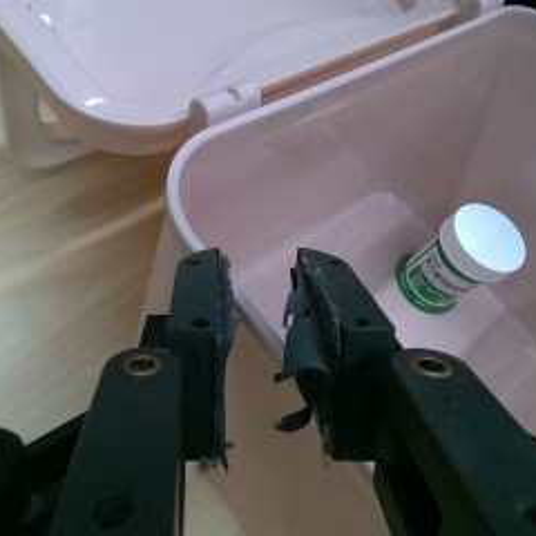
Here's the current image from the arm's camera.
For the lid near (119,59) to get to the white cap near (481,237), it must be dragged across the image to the right.
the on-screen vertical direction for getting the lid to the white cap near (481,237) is down
